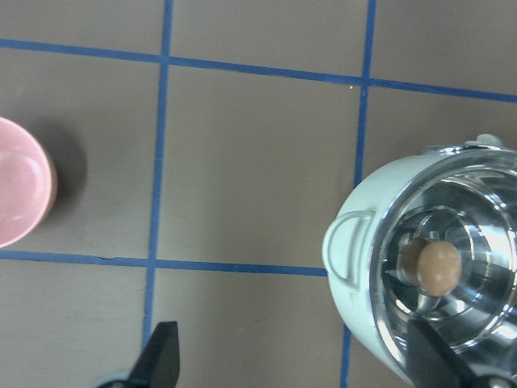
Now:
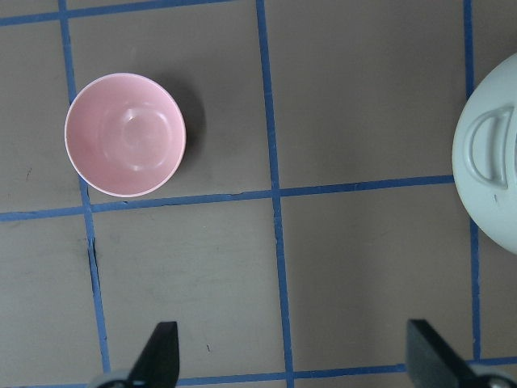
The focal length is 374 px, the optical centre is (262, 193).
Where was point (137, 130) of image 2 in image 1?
[7, 175]
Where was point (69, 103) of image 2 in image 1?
out of view
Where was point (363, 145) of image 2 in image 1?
[248, 226]
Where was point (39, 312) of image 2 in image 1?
out of view
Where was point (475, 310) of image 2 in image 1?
out of view
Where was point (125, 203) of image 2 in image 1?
out of view
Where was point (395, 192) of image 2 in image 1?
[274, 278]
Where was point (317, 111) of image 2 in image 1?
[207, 184]
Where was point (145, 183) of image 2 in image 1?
[0, 235]
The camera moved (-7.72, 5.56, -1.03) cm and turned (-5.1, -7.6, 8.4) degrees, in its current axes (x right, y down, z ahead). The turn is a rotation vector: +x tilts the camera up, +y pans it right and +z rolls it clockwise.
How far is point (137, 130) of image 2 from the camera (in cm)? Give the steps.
Same point in image 1: (7, 175)
Lens distortion: small
Corrected for the turn = (7, 175) rotated by (5.1, 7.6, -8.4) degrees = (71, 176)
Shift in x = 71 - 137 = -66 px
Pixels from centre = 71 - 262 = -191 px
Depth = (focal length × move right - pixels from centre × move ahead) / shift = (374 × (-7.72) - (-191) × (-1.03)) / (-66) = (-2887.28 - 196.73) / (-66) = -3084.01 / (-66) = 46.7 cm
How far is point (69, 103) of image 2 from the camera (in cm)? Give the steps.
Same point in image 1: out of view, so can't triangulate
Depth ≈ 46.7 cm
